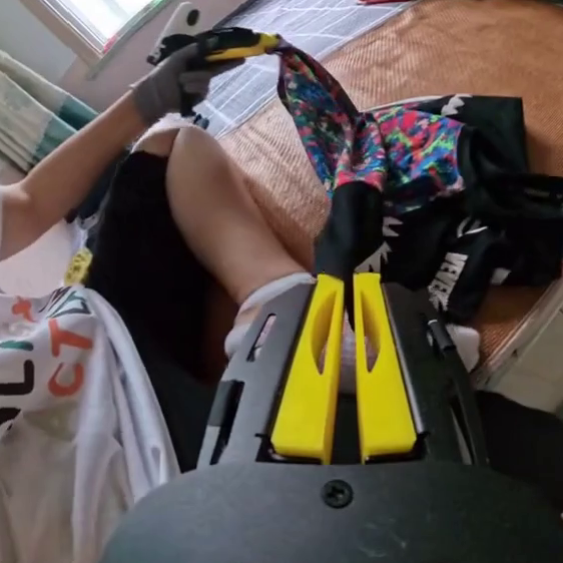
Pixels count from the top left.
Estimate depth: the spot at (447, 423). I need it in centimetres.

5.5 cm

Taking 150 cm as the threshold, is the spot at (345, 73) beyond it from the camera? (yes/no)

no

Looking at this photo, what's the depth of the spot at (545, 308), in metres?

0.234 m

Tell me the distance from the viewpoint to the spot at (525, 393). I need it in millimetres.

627 mm

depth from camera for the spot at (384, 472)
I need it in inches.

1.8 in

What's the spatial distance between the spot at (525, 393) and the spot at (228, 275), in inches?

36.9 in

